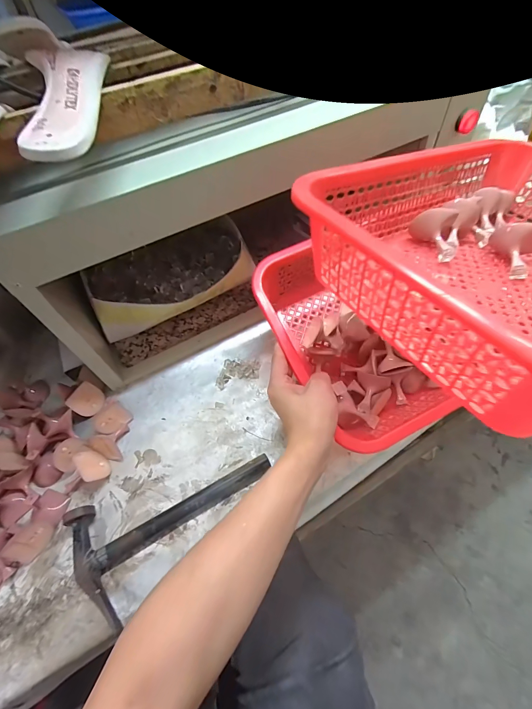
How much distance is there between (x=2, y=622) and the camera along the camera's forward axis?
0.349 metres

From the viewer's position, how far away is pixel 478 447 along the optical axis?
1.051 metres

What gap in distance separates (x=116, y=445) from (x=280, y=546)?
27.1cm

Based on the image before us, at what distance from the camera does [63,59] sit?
0.296 m

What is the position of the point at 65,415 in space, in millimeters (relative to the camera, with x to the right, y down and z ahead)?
(-282, 85, 445)

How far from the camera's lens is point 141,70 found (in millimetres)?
353

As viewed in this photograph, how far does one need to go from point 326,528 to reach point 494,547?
474 mm

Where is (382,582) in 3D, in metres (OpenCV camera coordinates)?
(0.323, 0.633, 0.881)

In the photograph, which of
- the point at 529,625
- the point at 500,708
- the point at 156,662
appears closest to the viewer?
the point at 156,662

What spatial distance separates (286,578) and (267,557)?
0.213 m

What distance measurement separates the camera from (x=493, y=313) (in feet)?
1.016

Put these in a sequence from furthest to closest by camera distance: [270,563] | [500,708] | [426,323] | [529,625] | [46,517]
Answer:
[529,625]
[500,708]
[46,517]
[270,563]
[426,323]

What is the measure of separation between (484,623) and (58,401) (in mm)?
1117

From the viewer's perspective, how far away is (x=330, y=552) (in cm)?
90.5

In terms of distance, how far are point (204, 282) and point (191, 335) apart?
93mm

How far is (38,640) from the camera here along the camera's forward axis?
345mm

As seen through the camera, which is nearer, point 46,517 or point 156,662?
point 156,662

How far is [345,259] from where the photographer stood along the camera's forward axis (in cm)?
25.9

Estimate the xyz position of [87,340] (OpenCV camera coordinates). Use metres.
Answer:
(-0.252, -0.020, 0.448)

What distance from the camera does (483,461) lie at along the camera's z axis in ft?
3.372

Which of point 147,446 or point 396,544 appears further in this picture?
point 396,544

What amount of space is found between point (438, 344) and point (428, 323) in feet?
0.053

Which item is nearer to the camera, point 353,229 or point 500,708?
point 353,229
